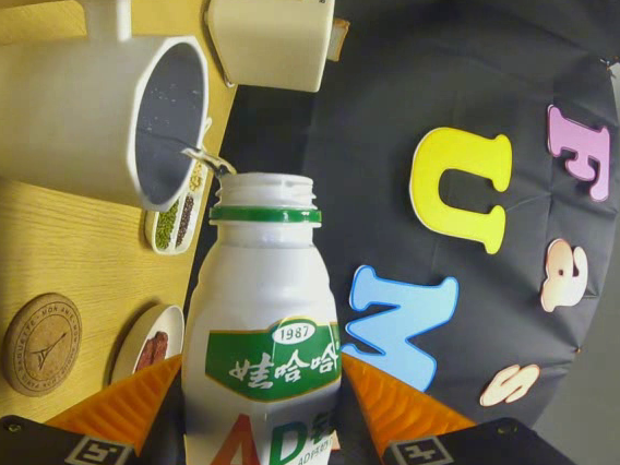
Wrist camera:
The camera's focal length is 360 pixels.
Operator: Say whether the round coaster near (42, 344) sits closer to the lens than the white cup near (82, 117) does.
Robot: no
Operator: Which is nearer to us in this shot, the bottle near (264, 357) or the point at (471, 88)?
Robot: the bottle near (264, 357)
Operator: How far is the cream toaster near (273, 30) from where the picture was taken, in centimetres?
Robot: 36.9cm
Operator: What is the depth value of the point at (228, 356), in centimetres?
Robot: 9.7cm
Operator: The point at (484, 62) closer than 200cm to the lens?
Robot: yes
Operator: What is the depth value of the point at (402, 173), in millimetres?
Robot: 763mm
